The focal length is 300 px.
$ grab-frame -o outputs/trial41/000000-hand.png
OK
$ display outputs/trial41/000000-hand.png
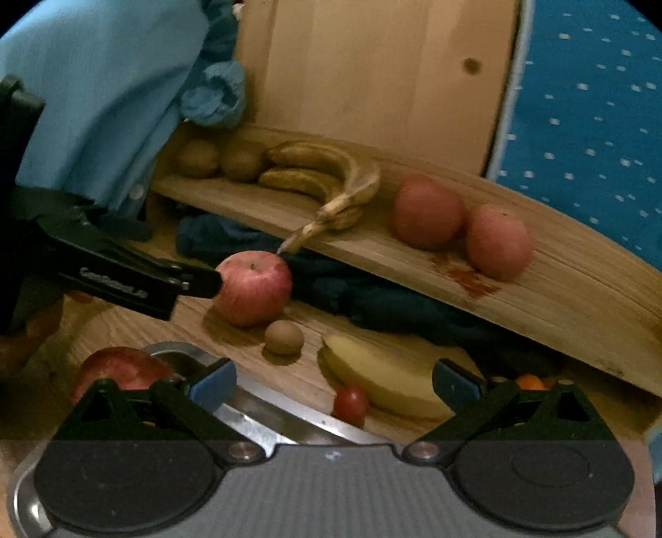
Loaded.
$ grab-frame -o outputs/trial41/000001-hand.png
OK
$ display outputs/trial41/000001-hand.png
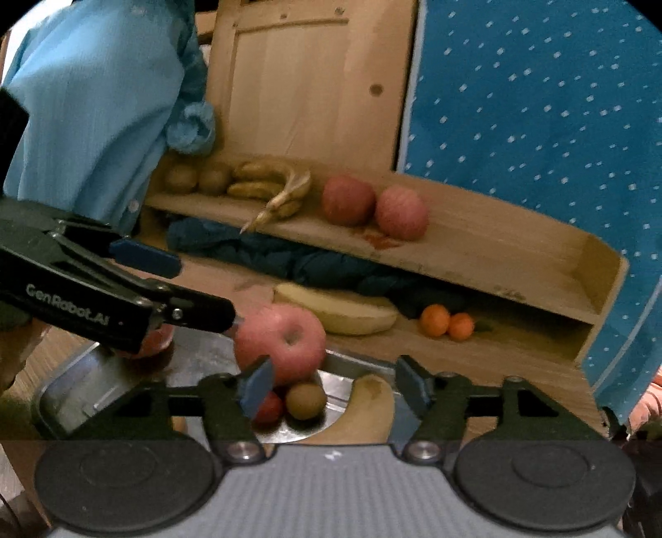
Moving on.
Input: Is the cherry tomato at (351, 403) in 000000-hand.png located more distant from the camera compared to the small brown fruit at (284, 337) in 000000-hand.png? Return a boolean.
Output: False
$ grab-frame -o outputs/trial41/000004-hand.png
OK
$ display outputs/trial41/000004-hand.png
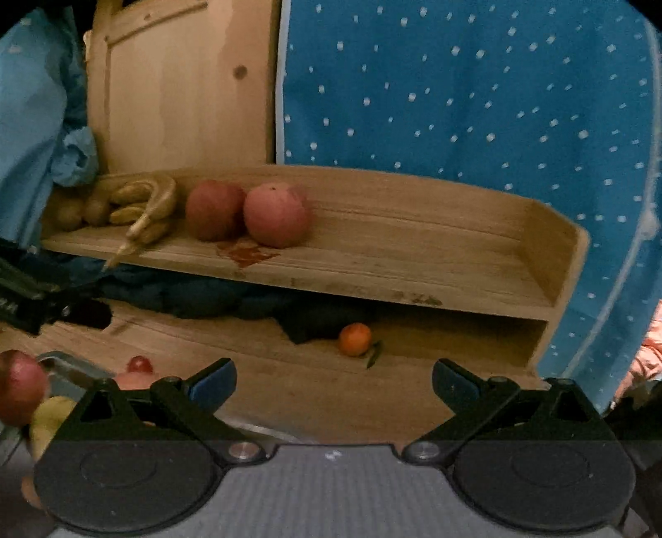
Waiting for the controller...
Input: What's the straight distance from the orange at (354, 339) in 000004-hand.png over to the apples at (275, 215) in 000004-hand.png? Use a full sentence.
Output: The vector from the orange at (354, 339) in 000004-hand.png to the apples at (275, 215) in 000004-hand.png has a length of 12.6cm.
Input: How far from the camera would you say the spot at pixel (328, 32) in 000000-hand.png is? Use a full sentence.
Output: Along the camera's viewing axis, the spot at pixel (328, 32) in 000000-hand.png is 26.3cm out.
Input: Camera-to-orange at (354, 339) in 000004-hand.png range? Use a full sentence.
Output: The z-distance from the camera to the orange at (354, 339) in 000004-hand.png is 24.8cm.
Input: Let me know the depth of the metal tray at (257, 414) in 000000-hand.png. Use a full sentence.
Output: The depth of the metal tray at (257, 414) in 000000-hand.png is 17.6cm.
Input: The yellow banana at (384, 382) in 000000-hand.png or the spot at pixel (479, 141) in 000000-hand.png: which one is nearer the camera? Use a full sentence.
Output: Measured from the camera, the closer of the yellow banana at (384, 382) in 000000-hand.png and the spot at pixel (479, 141) in 000000-hand.png is the yellow banana at (384, 382) in 000000-hand.png.
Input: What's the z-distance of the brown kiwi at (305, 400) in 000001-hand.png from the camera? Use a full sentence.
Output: The brown kiwi at (305, 400) in 000001-hand.png appears at a camera distance of 18.1cm.
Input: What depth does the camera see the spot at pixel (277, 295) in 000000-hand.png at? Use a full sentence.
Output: Along the camera's viewing axis, the spot at pixel (277, 295) in 000000-hand.png is 23.0cm out.
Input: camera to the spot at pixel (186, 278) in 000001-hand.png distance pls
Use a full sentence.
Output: Seen from the camera, the spot at pixel (186, 278) in 000001-hand.png lies at a depth of 34.5cm.
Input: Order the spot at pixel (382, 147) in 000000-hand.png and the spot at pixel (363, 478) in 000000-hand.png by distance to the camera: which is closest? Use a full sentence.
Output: Looking at the spot at pixel (382, 147) in 000000-hand.png and the spot at pixel (363, 478) in 000000-hand.png, what sits nearer the lens is the spot at pixel (363, 478) in 000000-hand.png.
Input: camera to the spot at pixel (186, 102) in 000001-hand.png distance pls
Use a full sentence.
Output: The spot at pixel (186, 102) in 000001-hand.png lies at roughly 46.3cm from the camera.
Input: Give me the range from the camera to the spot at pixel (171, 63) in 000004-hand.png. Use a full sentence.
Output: The spot at pixel (171, 63) in 000004-hand.png has a depth from the camera of 27.0cm.
